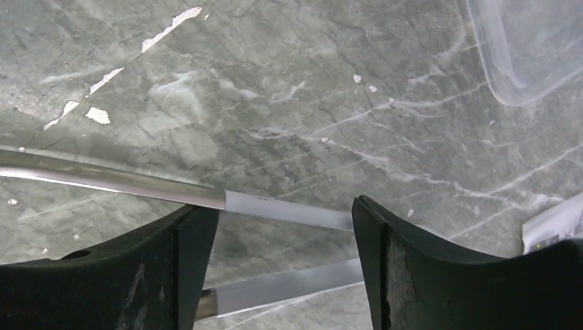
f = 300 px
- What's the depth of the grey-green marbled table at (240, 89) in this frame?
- 140 mm or so.
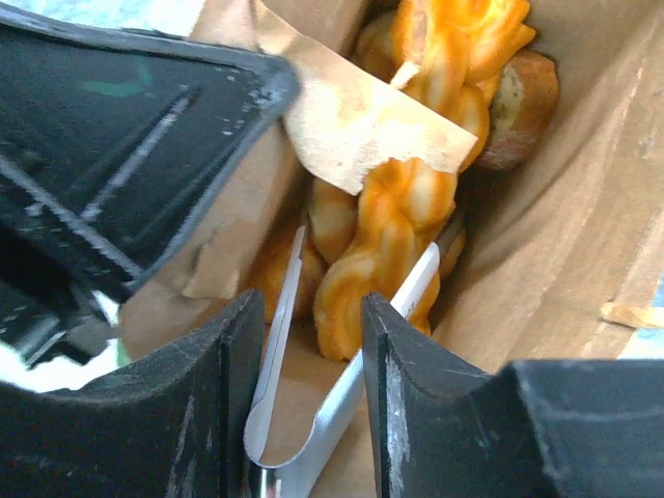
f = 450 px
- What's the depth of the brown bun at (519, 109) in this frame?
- 231 mm or so.
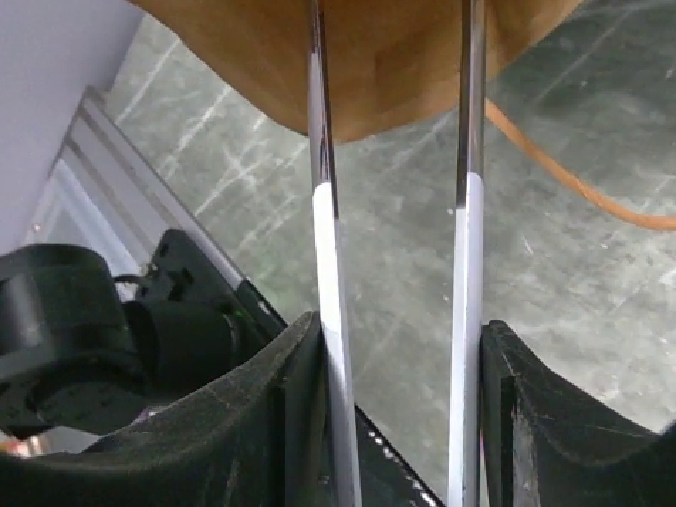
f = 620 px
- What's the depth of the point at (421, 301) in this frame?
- 321 mm or so.
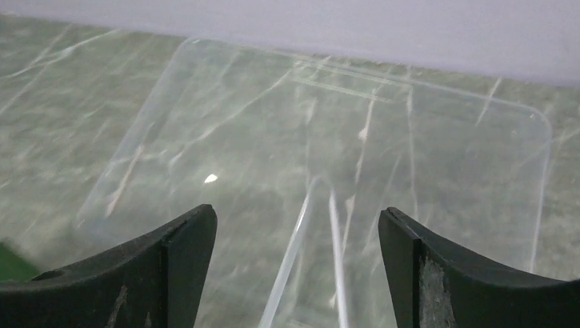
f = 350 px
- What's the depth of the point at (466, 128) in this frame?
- 326 mm or so.
